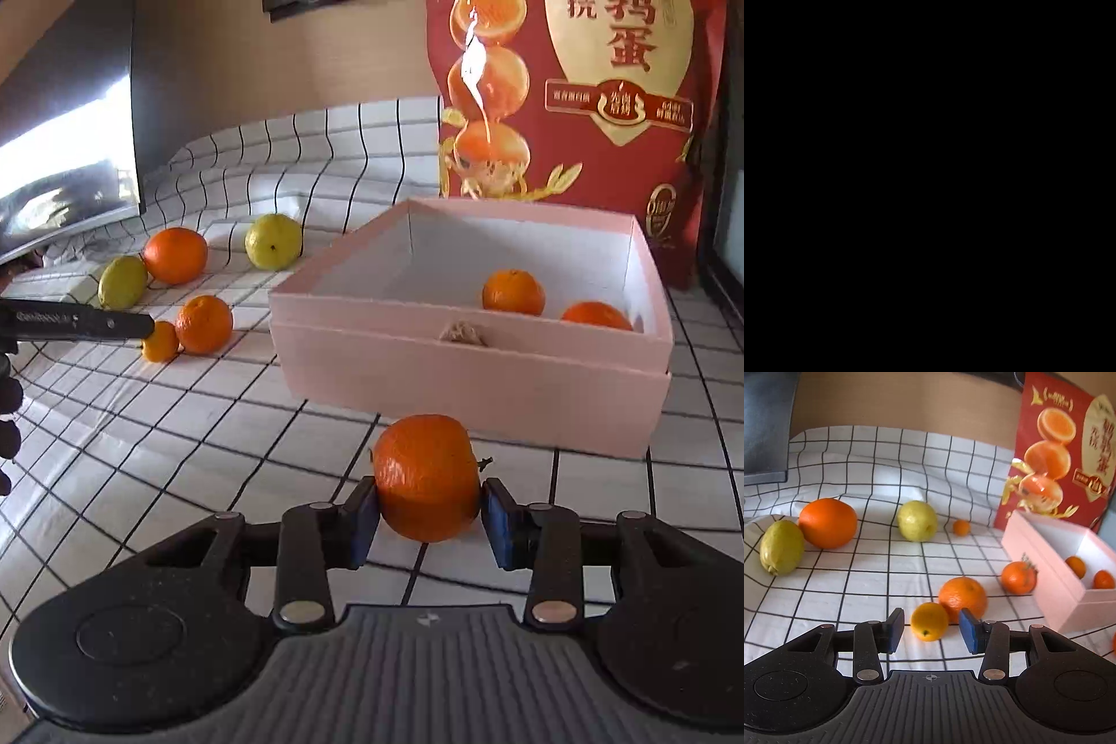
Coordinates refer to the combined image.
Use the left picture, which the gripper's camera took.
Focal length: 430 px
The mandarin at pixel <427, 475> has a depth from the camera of 11.7cm.
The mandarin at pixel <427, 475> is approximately 3.0cm in width.
